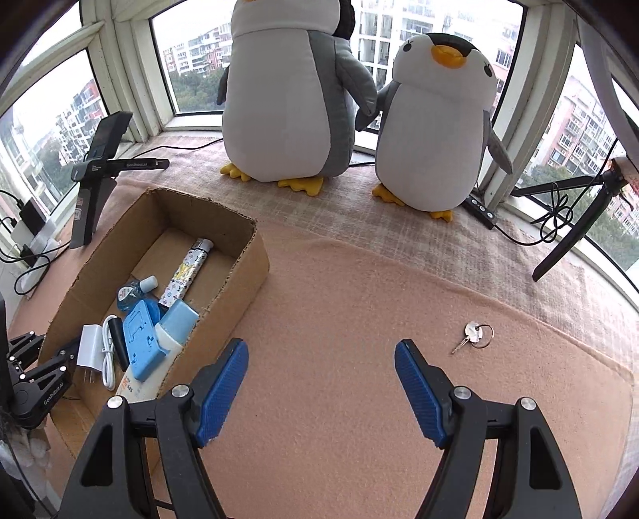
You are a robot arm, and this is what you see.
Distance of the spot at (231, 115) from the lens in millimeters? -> 229
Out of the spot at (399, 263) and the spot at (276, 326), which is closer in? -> spot at (276, 326)
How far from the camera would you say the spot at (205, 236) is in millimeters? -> 231
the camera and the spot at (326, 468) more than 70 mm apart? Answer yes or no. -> yes
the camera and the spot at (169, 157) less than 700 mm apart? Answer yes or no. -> yes
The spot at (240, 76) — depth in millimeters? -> 188
